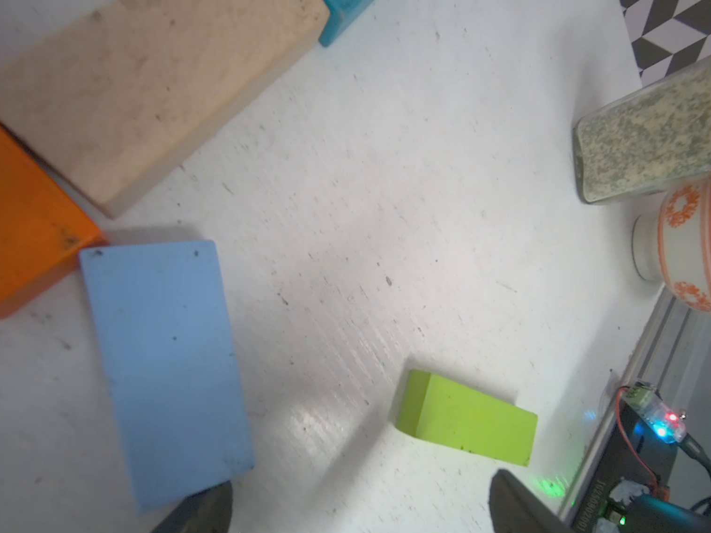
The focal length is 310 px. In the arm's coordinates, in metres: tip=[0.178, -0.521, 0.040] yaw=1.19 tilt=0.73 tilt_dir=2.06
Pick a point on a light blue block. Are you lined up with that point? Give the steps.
Light blue block: at (155, 285)
Going straight down, the gripper lands at: (323, 458)
Offset right in the image ≈ -0.051 m
Offset up in the image ≈ 0.052 m
Image right, in the arm's axes = (cos(yaw), sin(yaw)) = (cos(1.19), sin(1.19)) = (0.372, 0.928)
Image up, in the arm's axes = (-sin(yaw), cos(yaw)) = (-0.928, 0.372)
Move = offset right × image right + offset up × image up = -0.051 × (0.372, 0.928) + 0.052 × (-0.928, 0.372) = (-0.067, -0.028) m
New position = tip + move = (0.178, -0.521) + (-0.067, -0.028) = (0.111, -0.549) m
Length of the move = √((-0.067)² + (-0.028)²) = 0.073 m
Lined up (within 0.02 m)? 0.073 ≥ 0.02, so no
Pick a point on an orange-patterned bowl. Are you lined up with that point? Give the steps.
Orange-patterned bowl: at (701, 242)
Going straight down, the gripper lands at: (323, 458)
Offset right in the image ≈ 0.235 m
Offset up in the image ≈ 0.089 m
Image right, in the arm's axes = (cos(yaw), sin(yaw)) = (cos(1.19), sin(1.19)) = (0.372, 0.928)
Image up, in the arm's axes = (-sin(yaw), cos(yaw)) = (-0.928, 0.372)
Move = offset right × image right + offset up × image up = 0.235 × (0.372, 0.928) + 0.089 × (-0.928, 0.372) = (0.005, 0.251) m
New position = tip + move = (0.178, -0.521) + (0.005, 0.251) = (0.183, -0.270) m
Length of the move = √(0.005² + 0.251²) = 0.251 m
Lined up (within 0.02 m)? 0.251 ≥ 0.02, so no
